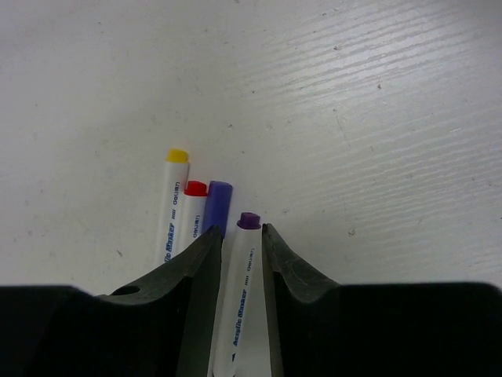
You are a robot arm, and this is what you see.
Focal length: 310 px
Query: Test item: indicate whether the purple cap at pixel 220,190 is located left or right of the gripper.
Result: Left
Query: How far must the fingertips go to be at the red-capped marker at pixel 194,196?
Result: 1.4 inches
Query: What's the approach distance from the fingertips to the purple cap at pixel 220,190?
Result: 1.0 inches
